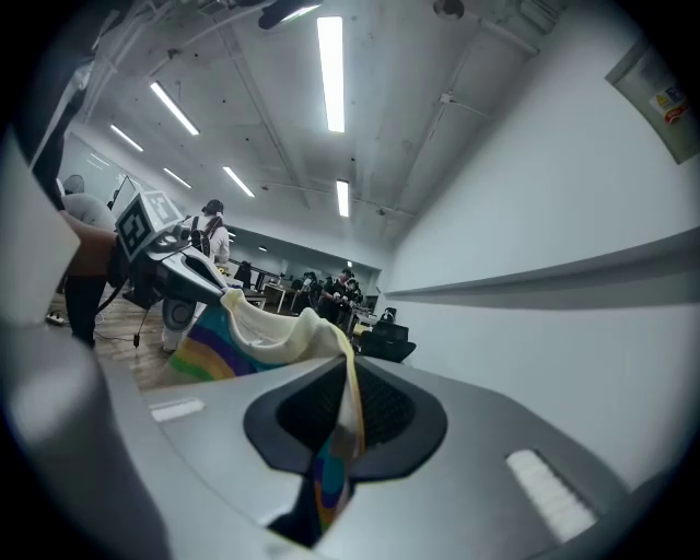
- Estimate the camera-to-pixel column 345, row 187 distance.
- 264 centimetres
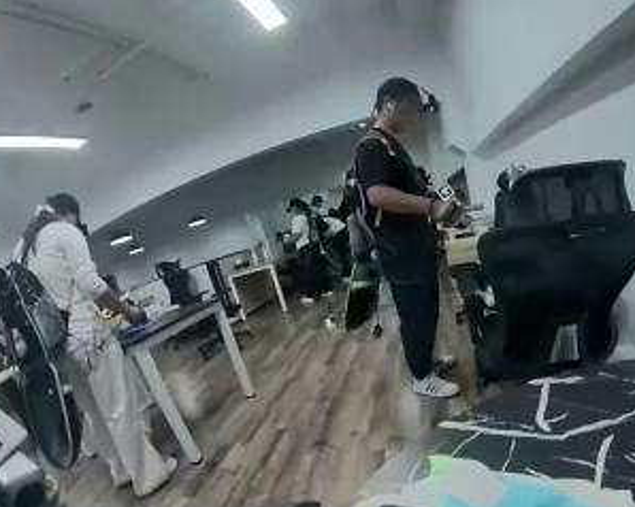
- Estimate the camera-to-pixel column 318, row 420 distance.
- 161 centimetres
